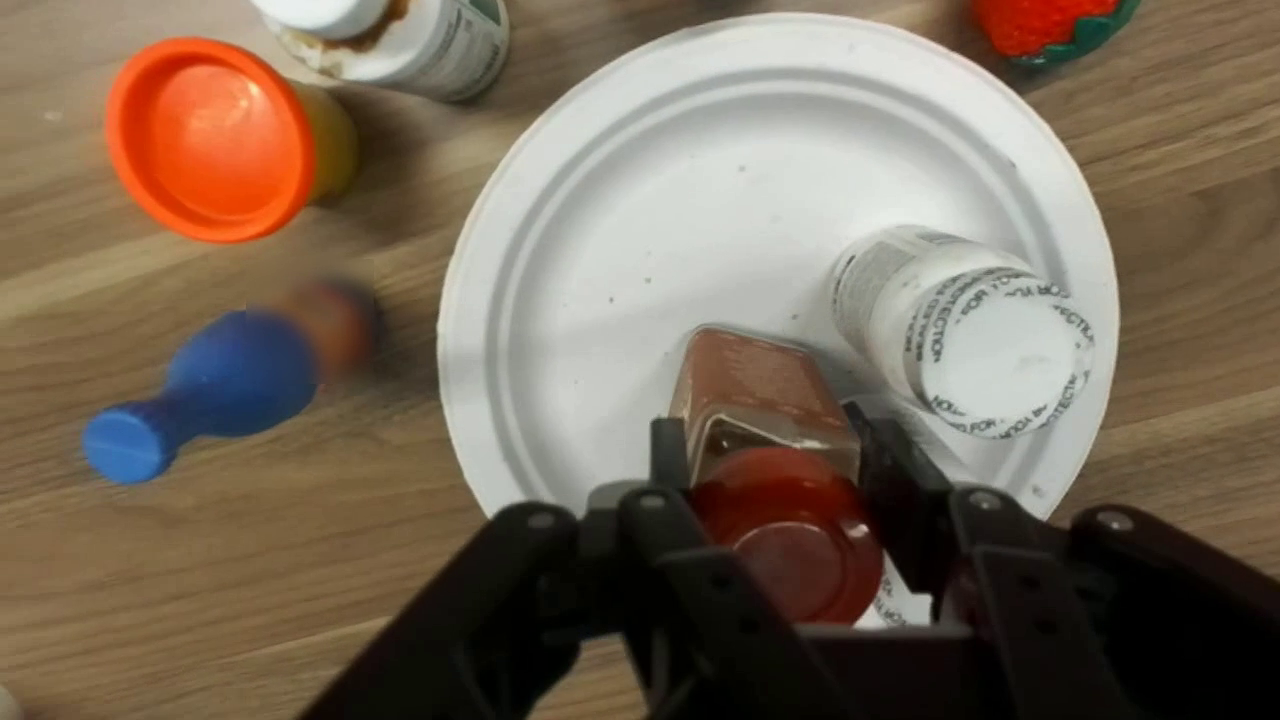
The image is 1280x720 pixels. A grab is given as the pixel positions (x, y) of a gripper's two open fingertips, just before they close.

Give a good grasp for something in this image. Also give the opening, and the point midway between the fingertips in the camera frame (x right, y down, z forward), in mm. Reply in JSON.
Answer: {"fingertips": [[176, 335], [262, 450]], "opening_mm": 34, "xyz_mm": [-104, 7, 180]}

